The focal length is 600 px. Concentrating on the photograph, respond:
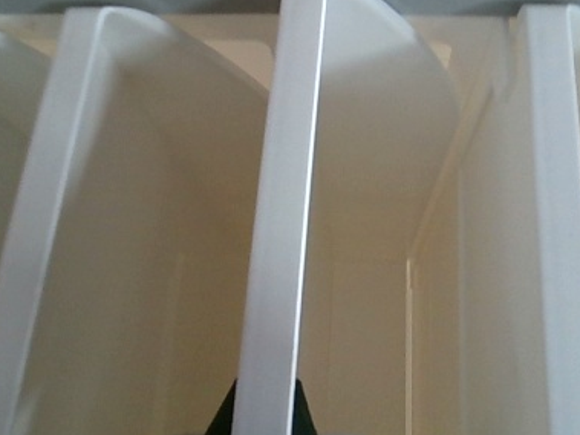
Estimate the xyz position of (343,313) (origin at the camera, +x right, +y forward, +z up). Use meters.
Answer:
(0.040, 0.442, -0.070)

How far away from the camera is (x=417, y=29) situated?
18.3 centimetres

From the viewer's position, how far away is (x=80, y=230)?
170 millimetres

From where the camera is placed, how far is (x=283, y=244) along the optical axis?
14.6cm

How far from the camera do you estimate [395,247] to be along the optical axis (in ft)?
1.371

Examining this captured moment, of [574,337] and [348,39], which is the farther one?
[348,39]

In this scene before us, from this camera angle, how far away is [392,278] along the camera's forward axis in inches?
17.64

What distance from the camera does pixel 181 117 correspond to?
0.227 meters

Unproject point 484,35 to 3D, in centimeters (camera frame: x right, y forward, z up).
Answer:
(6.1, 18.2, 5.7)

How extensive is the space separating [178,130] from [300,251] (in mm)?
112

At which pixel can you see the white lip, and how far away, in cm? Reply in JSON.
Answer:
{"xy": [285, 196], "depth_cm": 15.0}

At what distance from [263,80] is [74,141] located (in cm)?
7.9

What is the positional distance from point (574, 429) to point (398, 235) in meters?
0.263

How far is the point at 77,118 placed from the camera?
164 mm

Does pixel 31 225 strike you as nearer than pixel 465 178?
Yes

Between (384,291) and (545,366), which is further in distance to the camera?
(384,291)

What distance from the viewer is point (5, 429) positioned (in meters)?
0.141

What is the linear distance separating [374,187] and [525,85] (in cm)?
14.7
